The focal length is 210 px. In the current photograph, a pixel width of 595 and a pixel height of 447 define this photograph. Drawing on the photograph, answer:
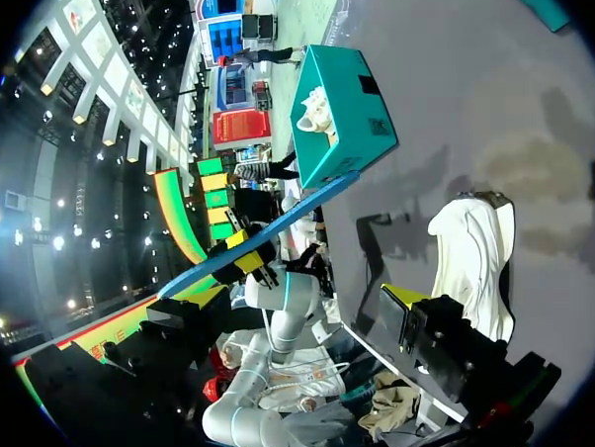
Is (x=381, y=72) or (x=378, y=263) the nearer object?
(x=381, y=72)

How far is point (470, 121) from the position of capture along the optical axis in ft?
0.639

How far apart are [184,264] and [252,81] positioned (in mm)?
7386

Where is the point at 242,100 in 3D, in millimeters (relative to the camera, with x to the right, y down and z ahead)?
(-2113, -4600, 6719)

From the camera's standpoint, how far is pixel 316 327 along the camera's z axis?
7.096 feet

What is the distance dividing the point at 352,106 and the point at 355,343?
4.730ft

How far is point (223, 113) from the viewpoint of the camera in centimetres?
679.5

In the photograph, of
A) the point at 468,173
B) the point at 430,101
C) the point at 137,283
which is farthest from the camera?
the point at 137,283

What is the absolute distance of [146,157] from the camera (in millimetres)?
5727

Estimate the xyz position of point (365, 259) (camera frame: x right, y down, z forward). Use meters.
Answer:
(0.215, 0.117, 0.639)

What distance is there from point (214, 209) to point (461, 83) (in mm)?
8042

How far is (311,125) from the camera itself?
645mm

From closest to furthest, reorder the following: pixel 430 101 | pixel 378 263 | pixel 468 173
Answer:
pixel 468 173
pixel 430 101
pixel 378 263

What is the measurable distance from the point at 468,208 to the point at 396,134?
26.9 centimetres

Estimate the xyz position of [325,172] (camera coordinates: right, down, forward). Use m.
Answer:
(0.074, -0.135, 0.540)

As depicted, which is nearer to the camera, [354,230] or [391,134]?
[391,134]

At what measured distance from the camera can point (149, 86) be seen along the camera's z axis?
496.3cm

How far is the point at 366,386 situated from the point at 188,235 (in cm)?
725.8

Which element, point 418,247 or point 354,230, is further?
point 354,230

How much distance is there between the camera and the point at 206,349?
0.075 meters

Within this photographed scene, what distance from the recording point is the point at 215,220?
7.519 metres

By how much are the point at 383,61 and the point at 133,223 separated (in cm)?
733.1

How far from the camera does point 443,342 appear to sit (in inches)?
1.97
